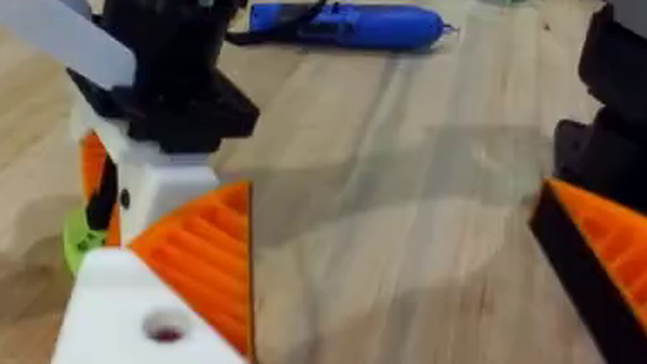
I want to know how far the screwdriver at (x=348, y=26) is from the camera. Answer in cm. 63.0 cm
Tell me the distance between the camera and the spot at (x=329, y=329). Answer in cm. 36.0 cm
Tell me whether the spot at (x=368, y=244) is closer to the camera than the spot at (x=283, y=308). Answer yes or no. no
